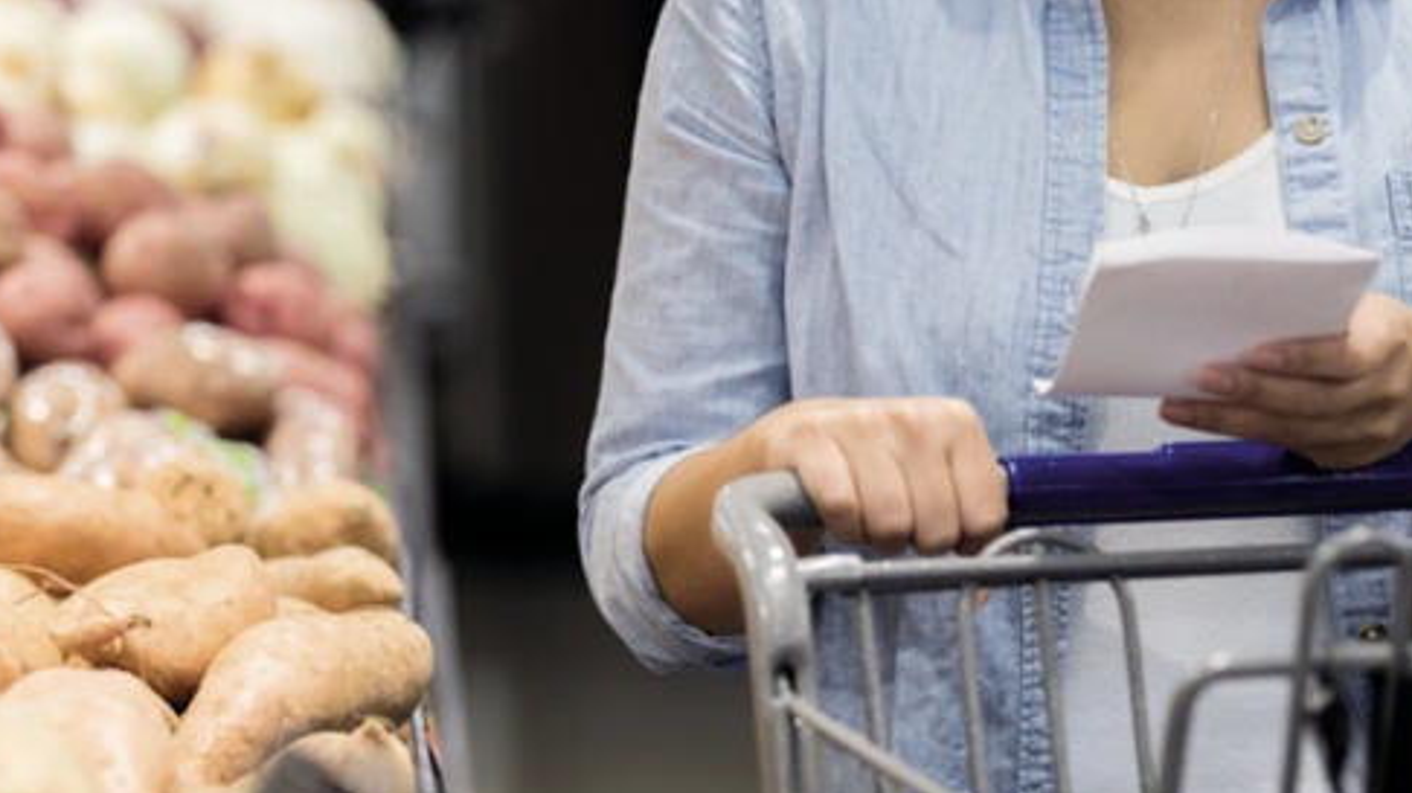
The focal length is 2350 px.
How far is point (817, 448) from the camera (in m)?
0.760
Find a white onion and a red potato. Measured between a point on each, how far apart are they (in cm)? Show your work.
White onion: at (1, 45), depth: about 148.4 cm
Red potato: at (167, 259), depth: about 140.0 cm
Offset across the image: about 19.1 cm
Depth offset = 148.4 - 140.0 = 8.4 cm
Total distance = sqrt(offset across the image^2 + depth offset^2) = sqrt(19.1^2 + 8.4^2) = 20.9 cm
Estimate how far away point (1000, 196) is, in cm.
94.0
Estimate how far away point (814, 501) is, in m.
0.754
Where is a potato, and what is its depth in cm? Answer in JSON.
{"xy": [50, 524], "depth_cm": 105.7}
